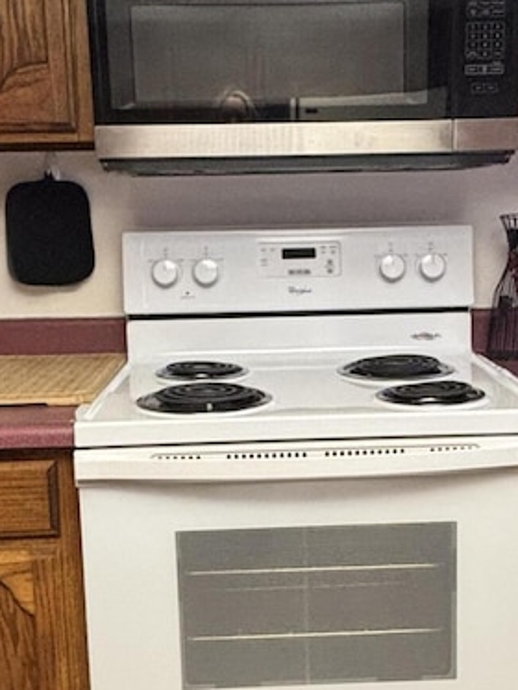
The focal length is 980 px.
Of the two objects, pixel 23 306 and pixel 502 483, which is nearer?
pixel 502 483

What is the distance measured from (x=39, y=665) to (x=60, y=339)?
715 millimetres

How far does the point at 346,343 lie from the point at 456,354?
23 cm

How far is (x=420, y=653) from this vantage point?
1.61 metres

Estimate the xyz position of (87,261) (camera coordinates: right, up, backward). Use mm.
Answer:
(-359, 174, -2078)

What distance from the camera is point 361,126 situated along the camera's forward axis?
172cm

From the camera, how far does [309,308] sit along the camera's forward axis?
1.99 metres

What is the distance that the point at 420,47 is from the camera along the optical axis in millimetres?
1707

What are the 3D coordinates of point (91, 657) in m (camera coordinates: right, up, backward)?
(-0.27, -0.51, -1.60)

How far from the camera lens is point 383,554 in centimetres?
159

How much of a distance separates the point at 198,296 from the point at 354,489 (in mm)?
602

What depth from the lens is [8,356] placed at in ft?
6.85

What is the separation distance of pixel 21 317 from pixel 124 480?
701 mm

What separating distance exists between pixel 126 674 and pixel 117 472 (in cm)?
34

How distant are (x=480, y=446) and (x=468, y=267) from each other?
0.58m

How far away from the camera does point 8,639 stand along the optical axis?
1.65 meters

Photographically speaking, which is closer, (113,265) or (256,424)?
(256,424)

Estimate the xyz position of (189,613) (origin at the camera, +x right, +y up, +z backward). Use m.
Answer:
(-0.11, -0.44, -1.59)

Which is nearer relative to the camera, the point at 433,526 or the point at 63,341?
the point at 433,526

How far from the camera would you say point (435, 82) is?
172 cm

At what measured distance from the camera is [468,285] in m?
2.01
